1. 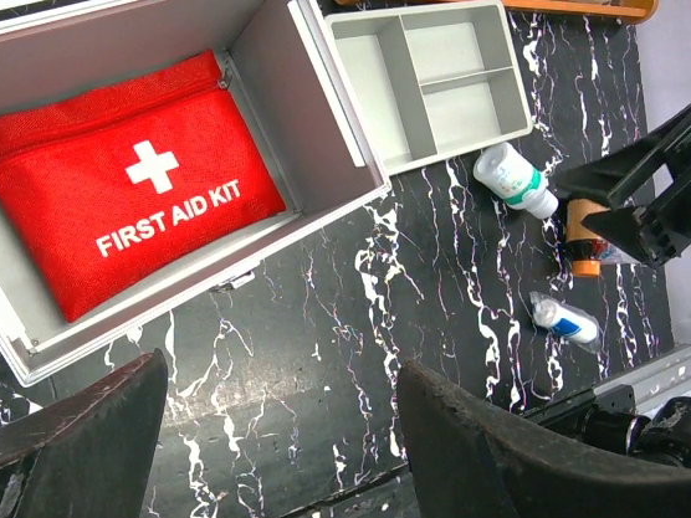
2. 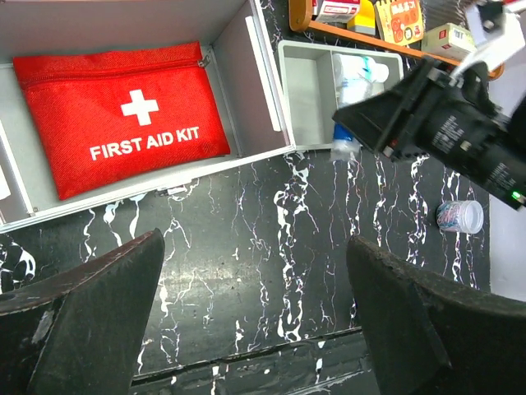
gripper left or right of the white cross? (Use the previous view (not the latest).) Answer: right
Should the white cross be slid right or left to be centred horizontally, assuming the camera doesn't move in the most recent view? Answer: right
